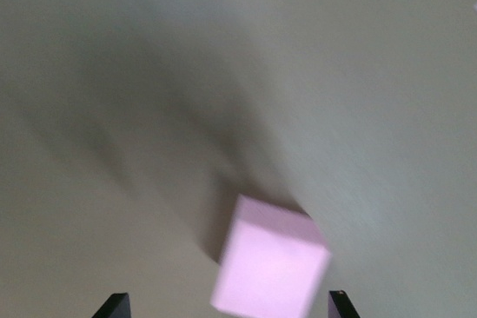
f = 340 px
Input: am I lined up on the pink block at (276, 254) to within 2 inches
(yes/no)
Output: Yes
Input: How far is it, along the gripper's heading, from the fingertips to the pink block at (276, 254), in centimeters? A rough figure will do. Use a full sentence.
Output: Along the gripper's pointing direction, the pink block at (276, 254) lies ahead of the fingertips by 5 centimeters.
